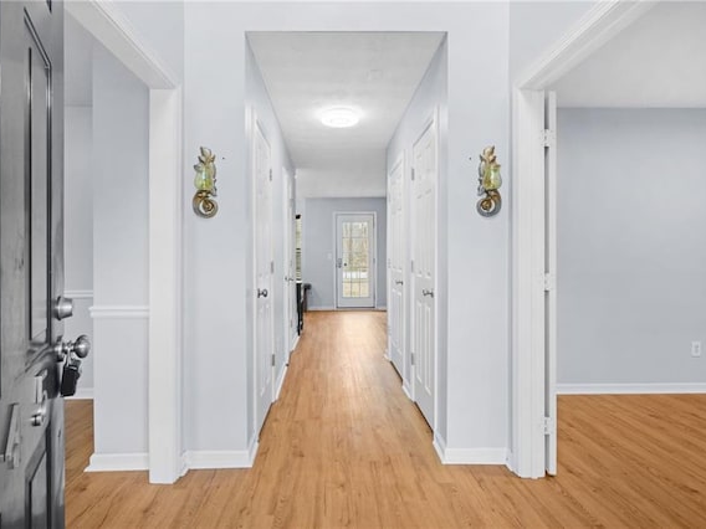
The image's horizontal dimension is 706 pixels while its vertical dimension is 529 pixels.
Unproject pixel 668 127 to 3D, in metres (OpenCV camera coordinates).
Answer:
(2.78, -1.21, 4.08)

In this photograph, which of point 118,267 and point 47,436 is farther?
point 118,267

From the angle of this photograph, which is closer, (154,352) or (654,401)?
(154,352)

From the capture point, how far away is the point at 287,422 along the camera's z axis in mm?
3270

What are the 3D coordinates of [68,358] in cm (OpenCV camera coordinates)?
(-69, 23, 109)

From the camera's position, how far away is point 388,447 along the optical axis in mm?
2874

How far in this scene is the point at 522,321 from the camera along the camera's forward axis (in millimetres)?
2516

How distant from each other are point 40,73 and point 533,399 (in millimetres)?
2547

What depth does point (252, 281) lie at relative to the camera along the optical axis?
281 cm

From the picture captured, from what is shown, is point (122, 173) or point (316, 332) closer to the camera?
point (122, 173)

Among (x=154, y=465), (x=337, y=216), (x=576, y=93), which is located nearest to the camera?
(x=154, y=465)

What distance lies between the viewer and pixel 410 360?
4.00 m

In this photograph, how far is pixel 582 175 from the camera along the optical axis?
4.03m

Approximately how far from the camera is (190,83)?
8.44 feet

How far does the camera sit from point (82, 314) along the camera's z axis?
3.69m

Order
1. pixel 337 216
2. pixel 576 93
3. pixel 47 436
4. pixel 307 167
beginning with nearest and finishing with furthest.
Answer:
pixel 47 436 < pixel 576 93 < pixel 307 167 < pixel 337 216

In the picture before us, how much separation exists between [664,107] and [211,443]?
4520mm

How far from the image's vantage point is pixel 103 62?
2.51 meters

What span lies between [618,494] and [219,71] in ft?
10.2

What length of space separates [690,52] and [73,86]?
4321 millimetres

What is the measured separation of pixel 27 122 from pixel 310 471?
2.24m

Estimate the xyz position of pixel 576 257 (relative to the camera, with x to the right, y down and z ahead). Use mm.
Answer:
(1949, -60, 4029)

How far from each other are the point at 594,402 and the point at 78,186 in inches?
182
